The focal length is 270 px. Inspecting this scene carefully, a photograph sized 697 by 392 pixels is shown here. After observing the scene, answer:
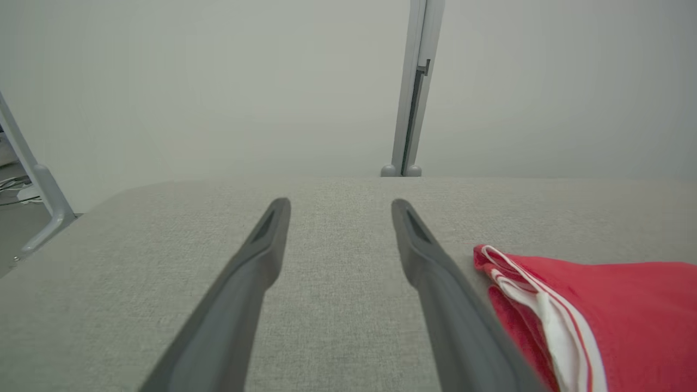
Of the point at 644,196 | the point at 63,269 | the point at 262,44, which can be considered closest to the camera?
the point at 63,269

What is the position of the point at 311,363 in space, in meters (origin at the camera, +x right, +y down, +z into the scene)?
(-0.024, 0.116, 0.173)

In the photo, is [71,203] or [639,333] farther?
[71,203]

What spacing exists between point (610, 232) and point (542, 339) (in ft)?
0.654

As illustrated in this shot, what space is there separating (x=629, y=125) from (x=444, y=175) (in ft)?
1.619

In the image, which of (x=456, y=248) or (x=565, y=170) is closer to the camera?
(x=456, y=248)

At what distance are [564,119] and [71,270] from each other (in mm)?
961

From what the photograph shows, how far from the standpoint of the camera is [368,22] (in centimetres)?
56.7

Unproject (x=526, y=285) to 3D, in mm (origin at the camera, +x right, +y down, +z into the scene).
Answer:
(149, 82, 218)

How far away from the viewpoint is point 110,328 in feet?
0.624

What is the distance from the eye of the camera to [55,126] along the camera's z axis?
2.285 feet

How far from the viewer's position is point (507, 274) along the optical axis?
228 millimetres

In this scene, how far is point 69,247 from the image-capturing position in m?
0.276

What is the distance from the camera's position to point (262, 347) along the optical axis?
18.1cm

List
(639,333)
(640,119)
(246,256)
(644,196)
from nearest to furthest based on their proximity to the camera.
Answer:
(246,256), (639,333), (644,196), (640,119)

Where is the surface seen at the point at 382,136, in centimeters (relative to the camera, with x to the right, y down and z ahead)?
(9.1, -13.3, 70.3)

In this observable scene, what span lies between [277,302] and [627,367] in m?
0.244

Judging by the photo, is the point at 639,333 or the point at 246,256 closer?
the point at 246,256

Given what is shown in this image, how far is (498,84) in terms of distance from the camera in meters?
0.628

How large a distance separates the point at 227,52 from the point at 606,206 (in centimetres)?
74.8

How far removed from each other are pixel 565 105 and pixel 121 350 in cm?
90.5

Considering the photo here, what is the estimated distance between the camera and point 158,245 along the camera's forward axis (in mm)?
271

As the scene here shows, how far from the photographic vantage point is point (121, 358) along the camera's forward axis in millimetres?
172
